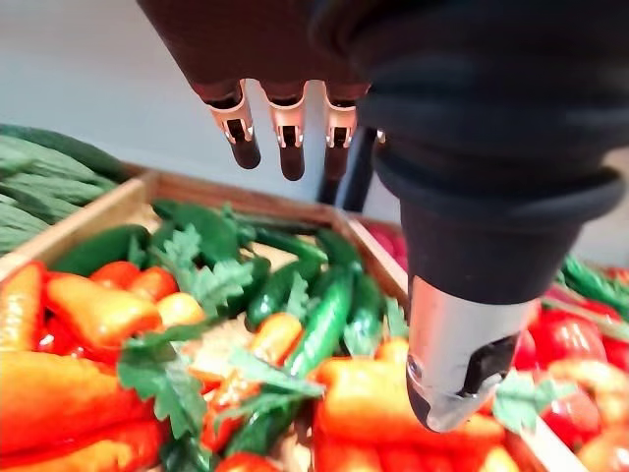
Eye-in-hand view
The spot at pixel column 233, row 327 or the spot at pixel column 348, row 81, which one's closer? Answer: spot at pixel column 348, row 81
The spot at pixel column 216, row 297 or the spot at pixel column 428, row 419, which one's closer? Answer: spot at pixel column 428, row 419
How far are the spot at pixel column 229, row 54 and the spot at pixel column 216, row 297 from each other? [millimeters] Answer: 286
How far is the spot at pixel column 307, row 74 from me, looking through this camera? [millimeters] Answer: 84
How much distance separates the camera from the spot at pixel column 229, row 54? [millimeters] Answer: 79
Judging from the image, how far is the spot at pixel column 465, row 301 from the spot at pixel column 428, row 419? [millimeters] Answer: 52
